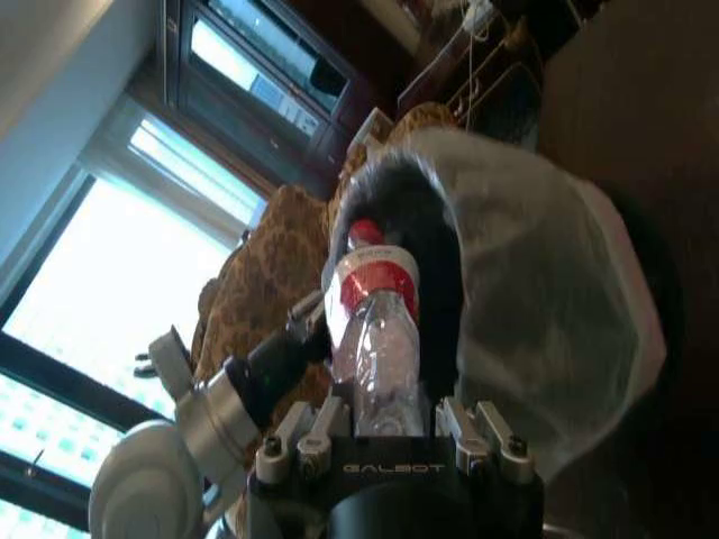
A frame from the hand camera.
What distance separates the point at (x=673, y=297) from the camera? Tell me briefly.

Roughly 420 mm.

